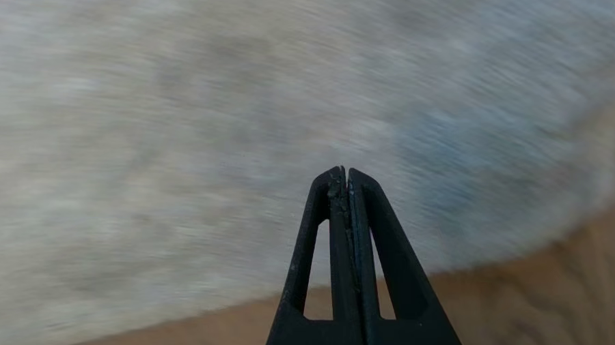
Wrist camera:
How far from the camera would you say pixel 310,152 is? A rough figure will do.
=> 31 cm.
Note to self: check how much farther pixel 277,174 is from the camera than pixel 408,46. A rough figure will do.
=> 5 cm.
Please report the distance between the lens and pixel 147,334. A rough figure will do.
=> 42 cm.
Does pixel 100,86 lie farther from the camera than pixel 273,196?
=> Nope.
